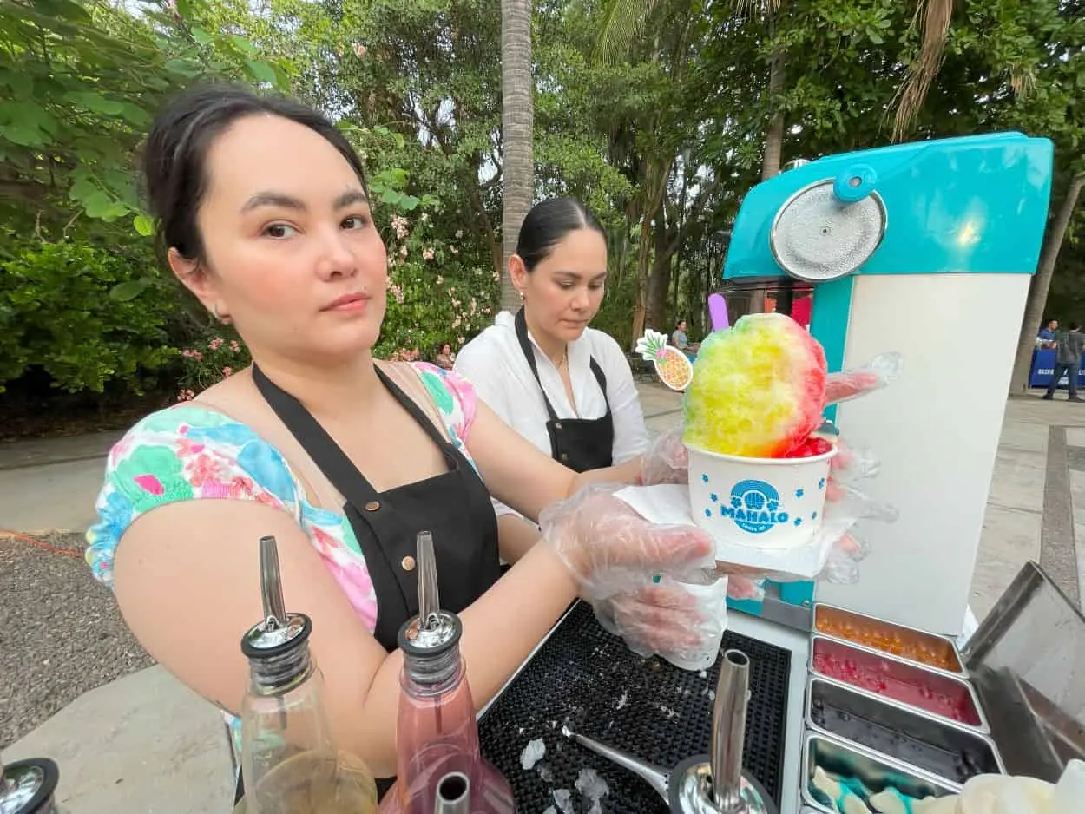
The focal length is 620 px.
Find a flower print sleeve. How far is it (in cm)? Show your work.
Pixel: (183, 475)
Edge pixels: (96, 502), (272, 446)
Apparent size = sqrt((272 - 96)^2 + (502 - 446)^2) = 185 px
Actual size: about 13.3 cm
Distance from the camera = focal length * actual size / apparent size = 620 * 13.3 / 185 = 44.6 cm
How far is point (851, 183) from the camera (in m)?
0.72
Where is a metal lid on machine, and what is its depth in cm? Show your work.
Pixel: (828, 228)
Edge pixels: (777, 262), (880, 195)
Apparent size = sqrt((880 - 777)^2 + (262 - 195)^2) = 123 px
Actual size: about 14.9 cm
Distance from the camera = focal length * actual size / apparent size = 620 * 14.9 / 123 = 75.1 cm
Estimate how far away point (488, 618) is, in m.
0.46
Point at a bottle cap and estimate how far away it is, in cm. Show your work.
Pixel: (430, 626)
Edge pixels: (425, 532), (433, 684)
Apparent size = sqrt((433 - 425)^2 + (684 - 532)^2) = 152 px
Actual size: about 7.8 cm
Distance from the camera = focal length * actual size / apparent size = 620 * 7.8 / 152 = 31.8 cm
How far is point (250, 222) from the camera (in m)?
0.48
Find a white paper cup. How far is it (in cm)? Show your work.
Pixel: (759, 498)
Edge pixels: (689, 493), (824, 502)
Apparent size = sqrt((824 - 689)^2 + (502 - 493)^2) = 135 px
Actual size: about 10.5 cm
Distance from the camera = focal length * actual size / apparent size = 620 * 10.5 / 135 = 48.2 cm
